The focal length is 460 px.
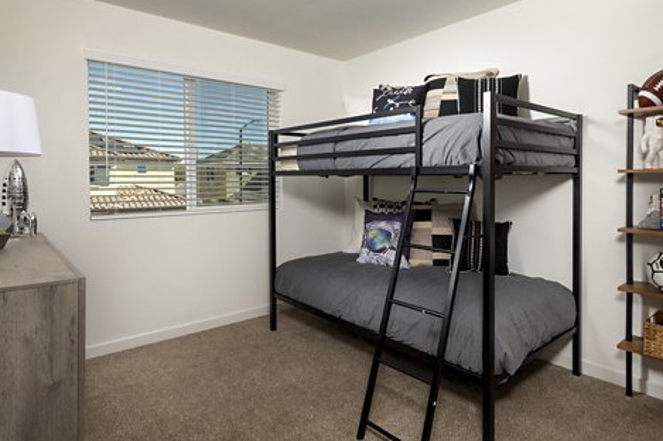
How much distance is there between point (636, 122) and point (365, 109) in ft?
6.96

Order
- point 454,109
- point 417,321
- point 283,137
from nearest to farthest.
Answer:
point 417,321 < point 454,109 < point 283,137

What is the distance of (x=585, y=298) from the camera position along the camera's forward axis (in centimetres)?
262

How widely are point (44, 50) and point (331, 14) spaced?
1794mm

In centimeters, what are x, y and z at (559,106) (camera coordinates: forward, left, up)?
(269, -138, 69)

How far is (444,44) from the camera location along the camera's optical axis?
3.38 m

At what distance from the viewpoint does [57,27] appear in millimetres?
2996

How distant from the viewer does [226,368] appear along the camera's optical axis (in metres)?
2.93

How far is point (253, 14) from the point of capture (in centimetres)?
326

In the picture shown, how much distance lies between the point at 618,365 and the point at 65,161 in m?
3.55

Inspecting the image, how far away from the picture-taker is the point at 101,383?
2762 millimetres

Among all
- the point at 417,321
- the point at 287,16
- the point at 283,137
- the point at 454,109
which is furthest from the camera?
the point at 283,137

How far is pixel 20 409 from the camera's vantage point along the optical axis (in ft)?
4.29

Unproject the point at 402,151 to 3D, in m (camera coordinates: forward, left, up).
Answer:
(2.40, -0.37, 0.36)

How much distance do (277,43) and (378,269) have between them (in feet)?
6.87

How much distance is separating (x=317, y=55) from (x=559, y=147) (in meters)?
2.49

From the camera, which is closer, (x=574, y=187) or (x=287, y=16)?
(x=574, y=187)

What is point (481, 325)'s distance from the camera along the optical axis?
80.5 inches

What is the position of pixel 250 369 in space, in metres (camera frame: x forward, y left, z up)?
(2.89, 0.49, -0.93)

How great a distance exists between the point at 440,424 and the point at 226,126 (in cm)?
273

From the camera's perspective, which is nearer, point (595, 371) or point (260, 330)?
point (595, 371)

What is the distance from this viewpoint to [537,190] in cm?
285
